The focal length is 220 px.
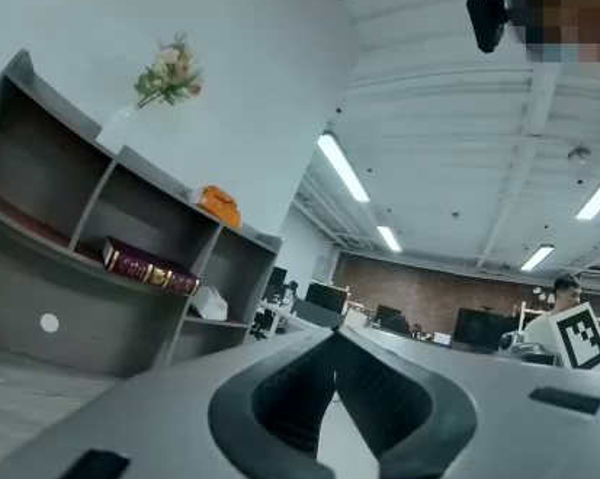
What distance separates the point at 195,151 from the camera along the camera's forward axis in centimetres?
65.3

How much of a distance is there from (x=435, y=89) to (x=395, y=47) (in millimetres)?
504

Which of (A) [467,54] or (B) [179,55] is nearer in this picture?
(B) [179,55]

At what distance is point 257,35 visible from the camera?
0.688 m

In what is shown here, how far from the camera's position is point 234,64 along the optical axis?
0.663 meters

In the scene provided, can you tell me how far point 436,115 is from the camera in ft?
5.276

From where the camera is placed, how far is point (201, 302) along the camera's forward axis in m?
0.647

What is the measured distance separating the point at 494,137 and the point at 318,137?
1.809 m

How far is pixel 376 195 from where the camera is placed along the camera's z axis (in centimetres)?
337.5

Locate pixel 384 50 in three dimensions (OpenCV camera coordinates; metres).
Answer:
(0.613, -1.492, 1.263)

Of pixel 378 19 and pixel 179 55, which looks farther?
pixel 378 19

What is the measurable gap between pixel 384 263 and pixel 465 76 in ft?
15.135

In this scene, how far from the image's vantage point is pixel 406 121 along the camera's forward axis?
183.2cm

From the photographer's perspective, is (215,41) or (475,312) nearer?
(215,41)

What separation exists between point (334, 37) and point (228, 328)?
5.612ft

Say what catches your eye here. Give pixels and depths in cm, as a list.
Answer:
- book (150, 266): 46.3 cm

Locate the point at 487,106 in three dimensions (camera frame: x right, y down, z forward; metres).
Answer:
(1.581, -1.134, 1.250)

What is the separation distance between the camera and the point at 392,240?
13.800 ft
